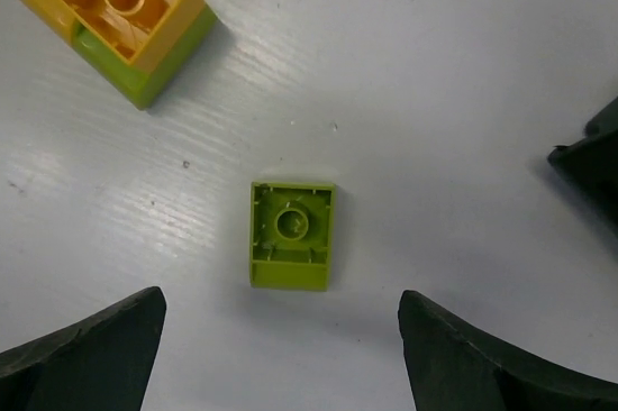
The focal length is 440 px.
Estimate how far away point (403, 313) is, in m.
0.14
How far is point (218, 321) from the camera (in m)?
0.20
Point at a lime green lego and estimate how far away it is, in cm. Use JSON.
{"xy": [292, 213], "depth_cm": 17.3}
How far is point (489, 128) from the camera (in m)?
0.18
